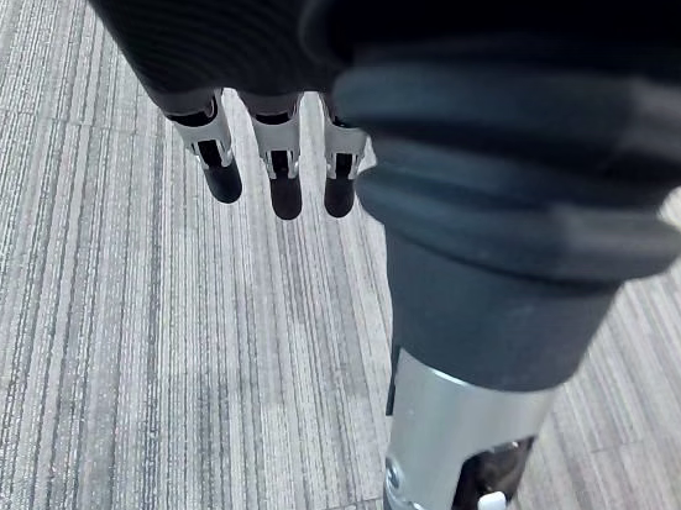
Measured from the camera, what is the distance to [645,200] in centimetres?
5.1

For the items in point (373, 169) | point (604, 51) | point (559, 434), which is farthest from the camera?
point (559, 434)

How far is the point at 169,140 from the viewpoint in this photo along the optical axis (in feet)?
1.470

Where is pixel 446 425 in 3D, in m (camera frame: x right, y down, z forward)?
(0.021, 0.033, 0.072)

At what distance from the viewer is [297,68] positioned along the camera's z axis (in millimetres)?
74

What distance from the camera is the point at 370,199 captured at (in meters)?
0.063

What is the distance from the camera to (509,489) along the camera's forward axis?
3.36 inches

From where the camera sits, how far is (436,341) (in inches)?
2.57

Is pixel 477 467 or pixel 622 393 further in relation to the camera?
pixel 622 393

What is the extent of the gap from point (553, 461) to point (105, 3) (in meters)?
0.548

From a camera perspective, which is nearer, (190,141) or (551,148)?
(551,148)

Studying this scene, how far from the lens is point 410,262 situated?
0.063 m

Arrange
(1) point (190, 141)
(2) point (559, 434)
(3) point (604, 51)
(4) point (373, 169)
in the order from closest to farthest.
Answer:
(3) point (604, 51), (4) point (373, 169), (1) point (190, 141), (2) point (559, 434)

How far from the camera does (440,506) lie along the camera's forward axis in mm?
85

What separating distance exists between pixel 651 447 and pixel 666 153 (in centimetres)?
65.2

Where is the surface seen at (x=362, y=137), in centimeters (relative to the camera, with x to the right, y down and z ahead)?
(0.8, -4.2, 13.5)

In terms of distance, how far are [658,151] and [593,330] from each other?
0.111 ft

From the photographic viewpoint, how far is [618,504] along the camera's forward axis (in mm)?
439

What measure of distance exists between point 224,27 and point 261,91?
0.019m

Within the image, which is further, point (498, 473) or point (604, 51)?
point (498, 473)

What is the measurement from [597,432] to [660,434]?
0.128 metres

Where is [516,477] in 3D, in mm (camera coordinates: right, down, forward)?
(40, 51, 83)
